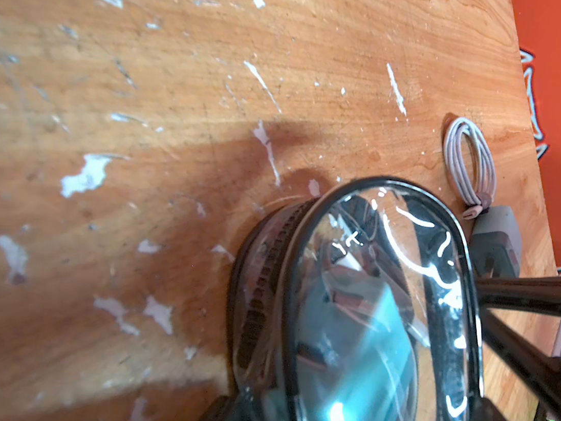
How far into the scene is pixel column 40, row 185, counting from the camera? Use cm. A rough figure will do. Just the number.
9
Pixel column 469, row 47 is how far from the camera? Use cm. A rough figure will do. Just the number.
28
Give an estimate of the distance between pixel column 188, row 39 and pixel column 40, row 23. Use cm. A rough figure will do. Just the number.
3
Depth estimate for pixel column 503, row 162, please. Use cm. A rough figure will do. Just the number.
31
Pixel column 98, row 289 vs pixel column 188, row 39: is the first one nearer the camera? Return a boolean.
true
